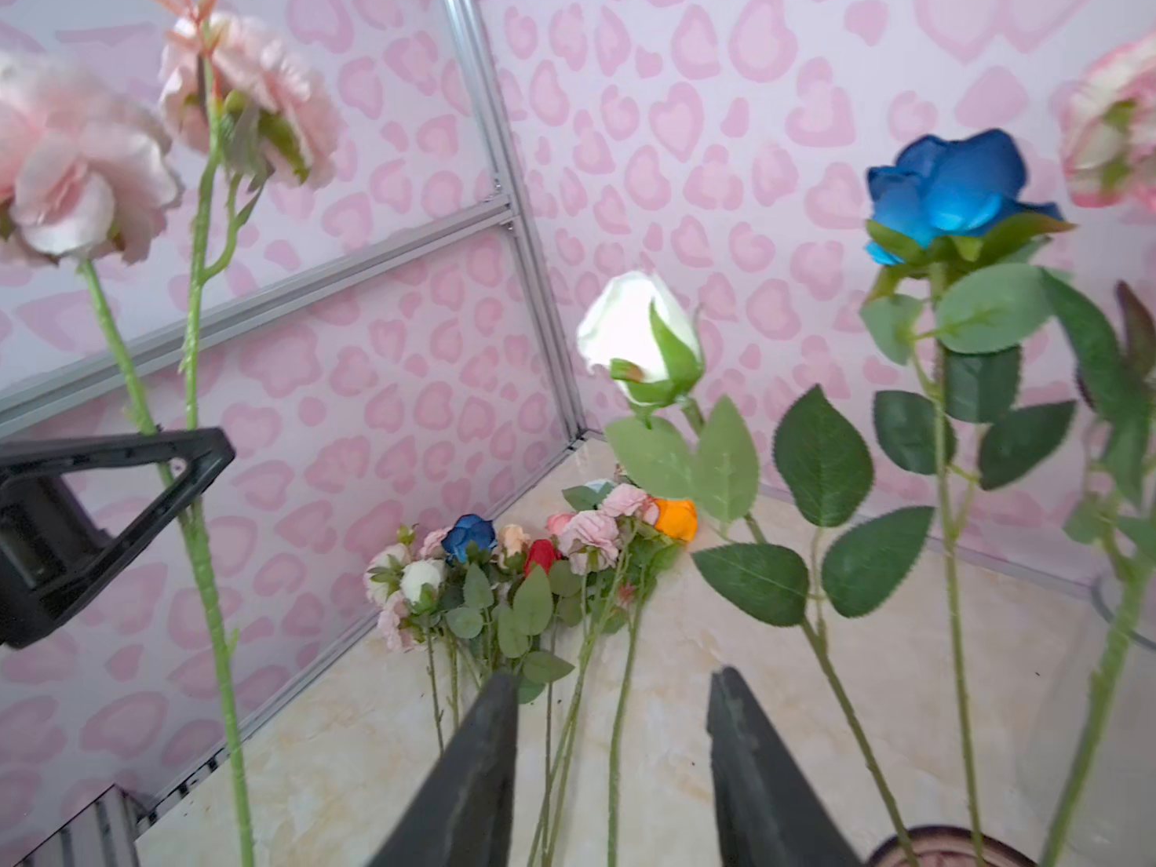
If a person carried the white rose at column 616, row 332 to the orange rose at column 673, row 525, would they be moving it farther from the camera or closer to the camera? Farther.
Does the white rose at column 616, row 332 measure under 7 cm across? Yes.
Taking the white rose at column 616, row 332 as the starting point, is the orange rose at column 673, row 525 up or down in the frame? Down.
